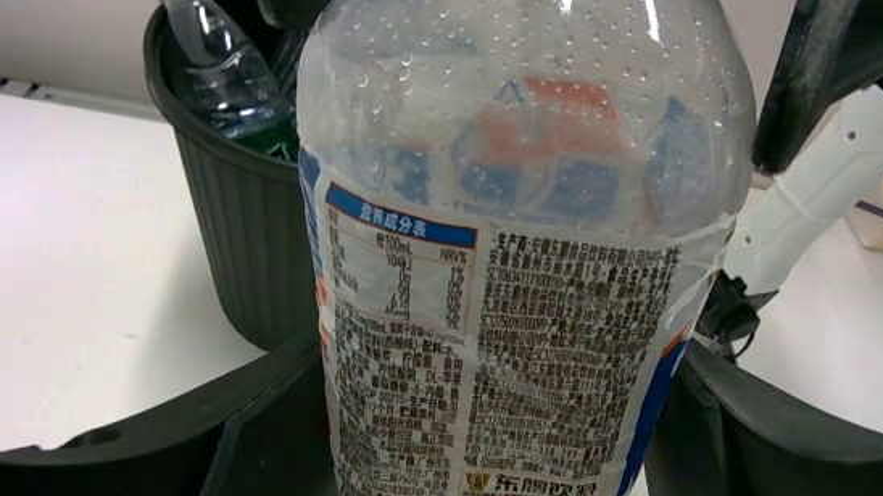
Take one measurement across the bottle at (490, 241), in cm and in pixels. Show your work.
Actual size: about 5.6 cm
Endpoints: (311, 241), (727, 241)
Apparent size = 727 - 311 = 416 px
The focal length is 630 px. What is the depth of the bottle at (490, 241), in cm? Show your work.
Distance = focal length * actual size / apparent size = 630 * 5.6 / 416 = 8.5 cm
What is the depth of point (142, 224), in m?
0.62
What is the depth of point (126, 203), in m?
0.63
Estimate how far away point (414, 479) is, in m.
0.10
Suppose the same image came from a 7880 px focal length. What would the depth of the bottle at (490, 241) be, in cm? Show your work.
Distance = focal length * actual size / apparent size = 7880 * 5.6 / 416 = 106.1 cm
